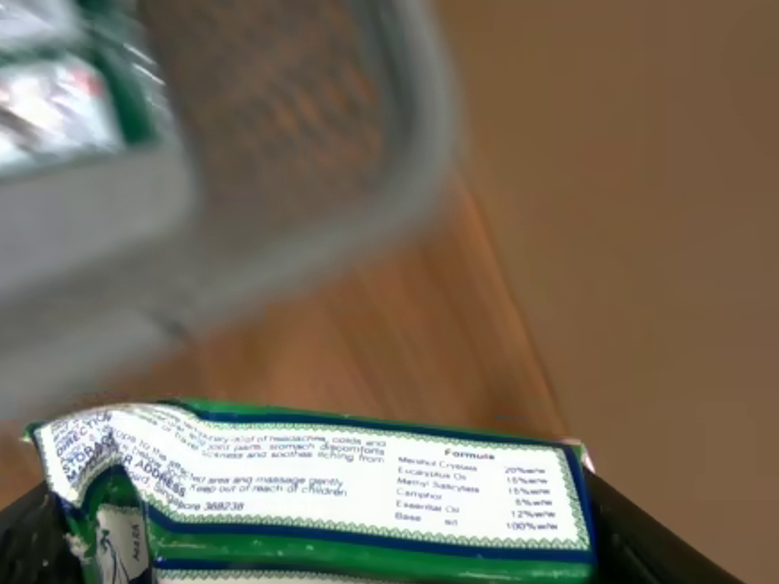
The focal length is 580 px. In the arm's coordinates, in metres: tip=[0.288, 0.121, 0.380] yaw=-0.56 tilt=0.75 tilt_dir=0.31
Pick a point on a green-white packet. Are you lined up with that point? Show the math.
Green-white packet: pixel (222, 527)
Where the gripper would land if lowered vertically: (320, 490)
Offset right in the image: about -0.023 m
Offset up in the image: about 0.002 m
Image right, in the arm's axes = (cos(yaw), sin(yaw)) = (cos(-0.56), sin(-0.56)) = (0.847, -0.531)
Image up, in the arm's axes = (-sin(yaw), cos(yaw)) = (0.531, 0.847)
Move = offset right * image right + offset up * image up = -0.023 * (0.847, -0.531) + 0.002 * (0.531, 0.847) = (-0.018, 0.014) m
Target = tip + move = (0.288, 0.121) + (-0.018, 0.014) = (0.270, 0.135) m
Length of the move = sqrt((-0.018)^2 + 0.014^2) = 0.023 m
Lined up (within 0.02 m)? 0.023 >= 0.02, so no
